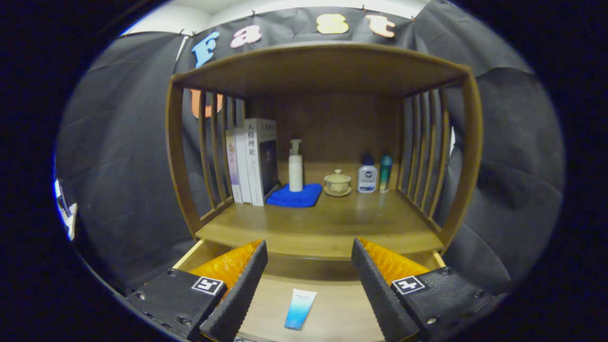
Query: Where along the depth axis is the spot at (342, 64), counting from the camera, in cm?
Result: 24.9 centimetres
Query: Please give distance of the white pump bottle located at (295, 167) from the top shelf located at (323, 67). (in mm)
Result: 351 millimetres
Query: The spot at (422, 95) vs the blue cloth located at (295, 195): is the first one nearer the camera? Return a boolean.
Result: true
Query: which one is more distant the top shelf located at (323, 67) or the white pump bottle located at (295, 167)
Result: the white pump bottle
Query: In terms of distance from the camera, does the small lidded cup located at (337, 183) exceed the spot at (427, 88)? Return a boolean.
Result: true
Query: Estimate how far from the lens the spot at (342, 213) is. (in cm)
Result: 41.3 centimetres
